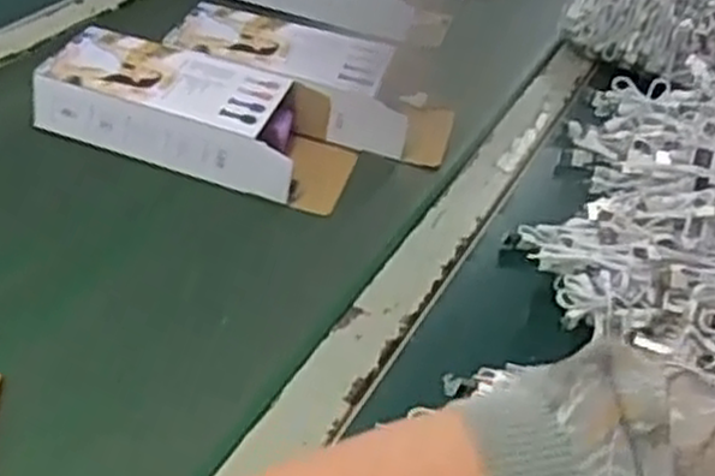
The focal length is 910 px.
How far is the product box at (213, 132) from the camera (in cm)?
74.2
